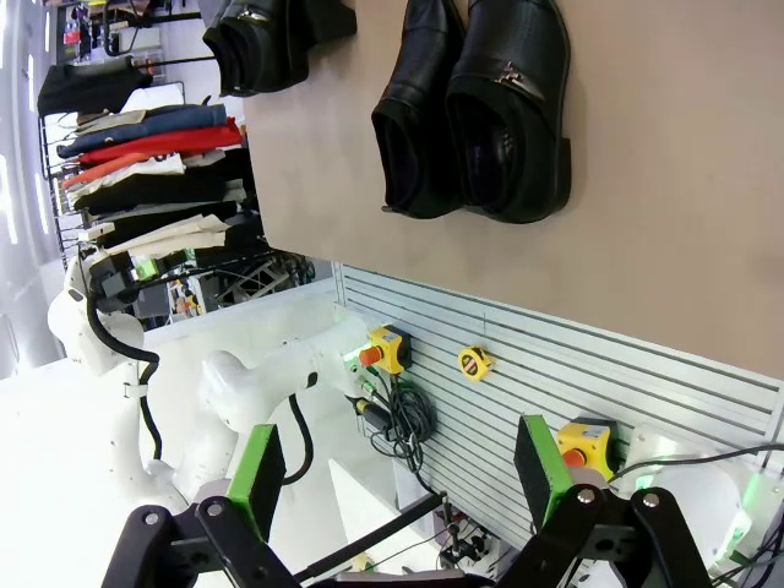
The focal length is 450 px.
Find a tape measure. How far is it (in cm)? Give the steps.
Pixel: (474, 361)
Endpoints: (461, 350), (486, 374)
Size in pixels = √((486 − 461)² + (374 − 350)²) = 35 px
True size ≈ 6.1 cm
Depth = focal length × true size / size in pixels = 450 × 6.1 / 35 = 78.4 cm
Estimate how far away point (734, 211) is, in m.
0.264
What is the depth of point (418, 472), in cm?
102.9
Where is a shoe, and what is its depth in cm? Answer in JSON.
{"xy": [507, 85], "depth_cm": 31.6}
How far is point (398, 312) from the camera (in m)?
0.947
